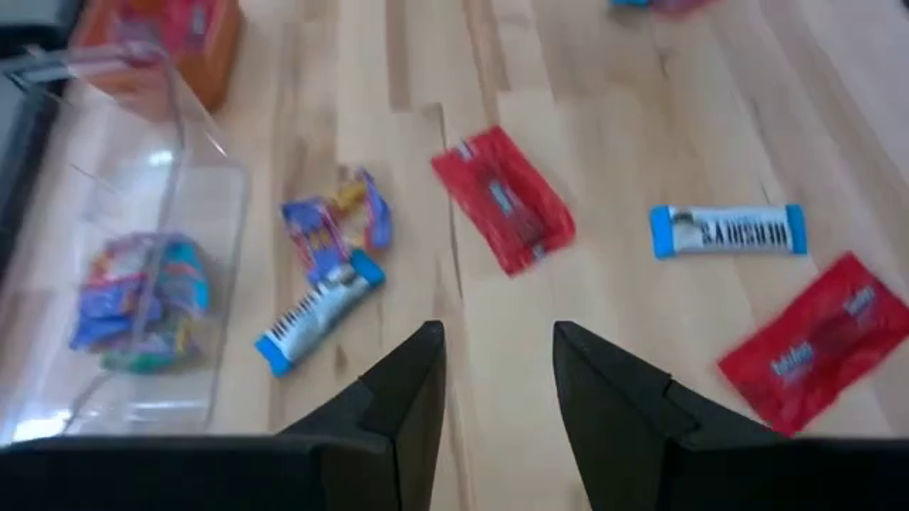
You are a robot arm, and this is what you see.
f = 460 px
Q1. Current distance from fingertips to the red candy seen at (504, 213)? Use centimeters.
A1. 21.7

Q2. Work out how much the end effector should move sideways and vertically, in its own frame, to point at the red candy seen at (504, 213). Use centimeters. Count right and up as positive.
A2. [2.1, -2.3]

